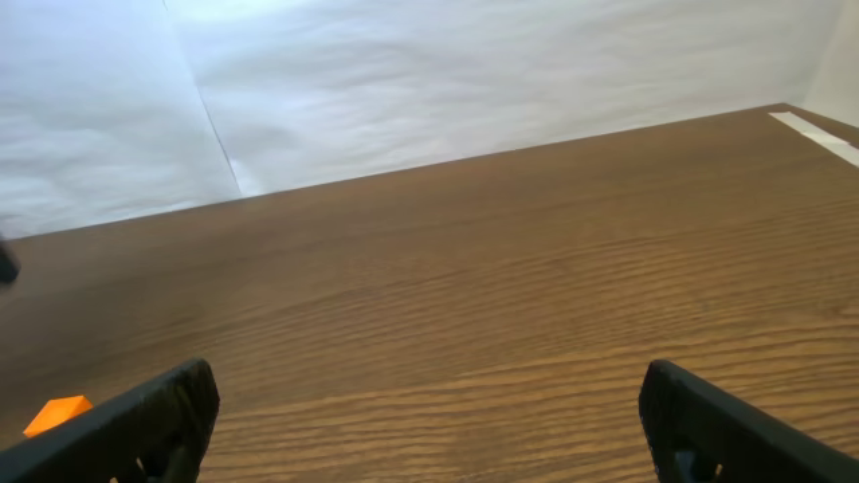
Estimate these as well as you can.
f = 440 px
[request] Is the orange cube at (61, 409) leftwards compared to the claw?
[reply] Yes
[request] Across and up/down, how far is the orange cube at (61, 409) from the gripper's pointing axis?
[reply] 10.4 in left, 6.9 in down
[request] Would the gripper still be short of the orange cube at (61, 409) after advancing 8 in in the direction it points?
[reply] No
